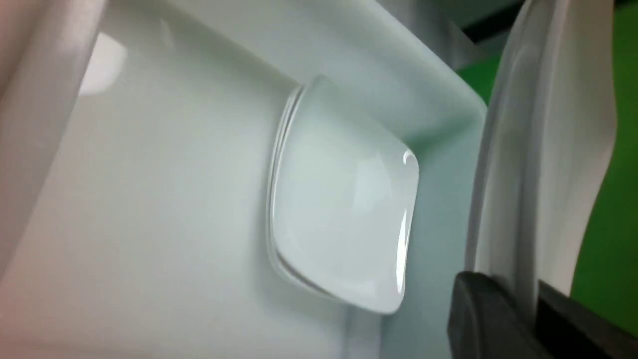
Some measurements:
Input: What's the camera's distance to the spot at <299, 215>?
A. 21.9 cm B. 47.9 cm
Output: B. 47.9 cm
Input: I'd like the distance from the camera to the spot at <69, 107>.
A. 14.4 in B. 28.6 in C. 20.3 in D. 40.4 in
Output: A. 14.4 in
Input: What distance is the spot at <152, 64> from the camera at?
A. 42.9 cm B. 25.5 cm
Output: A. 42.9 cm
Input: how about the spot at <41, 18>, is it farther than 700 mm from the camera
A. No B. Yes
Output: A. No
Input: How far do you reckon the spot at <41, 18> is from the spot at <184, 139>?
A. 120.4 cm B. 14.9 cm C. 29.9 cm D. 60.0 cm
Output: B. 14.9 cm
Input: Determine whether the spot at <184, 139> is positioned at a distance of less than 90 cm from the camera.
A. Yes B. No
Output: A. Yes
